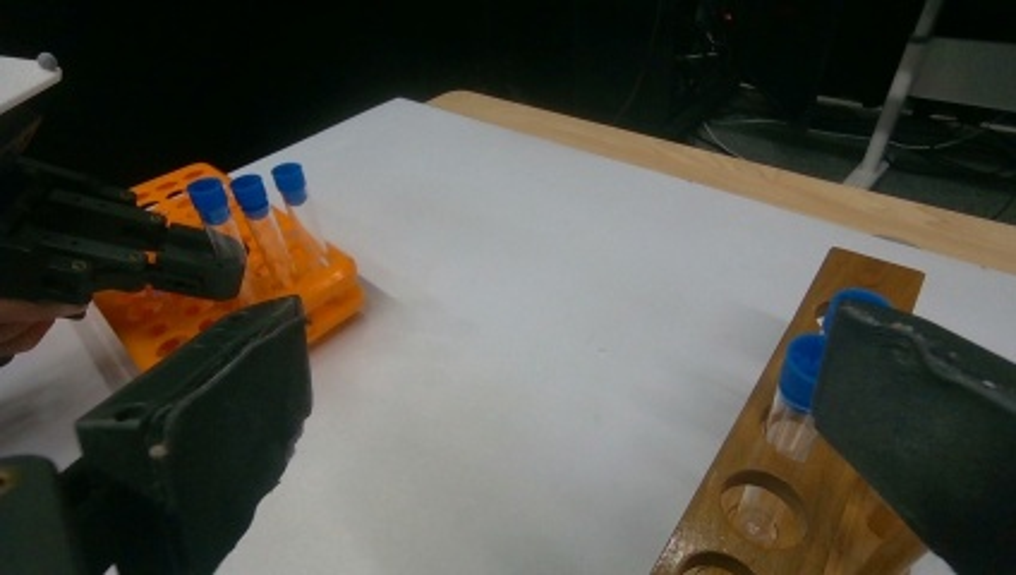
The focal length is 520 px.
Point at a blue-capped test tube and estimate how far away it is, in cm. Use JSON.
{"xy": [248, 185], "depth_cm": 26.4}
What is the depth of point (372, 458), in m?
0.27
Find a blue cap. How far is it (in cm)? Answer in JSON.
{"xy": [801, 360], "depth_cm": 13.5}
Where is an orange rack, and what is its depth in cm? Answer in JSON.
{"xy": [156, 317], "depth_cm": 29.4}
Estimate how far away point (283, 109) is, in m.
1.04
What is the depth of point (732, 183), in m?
0.47
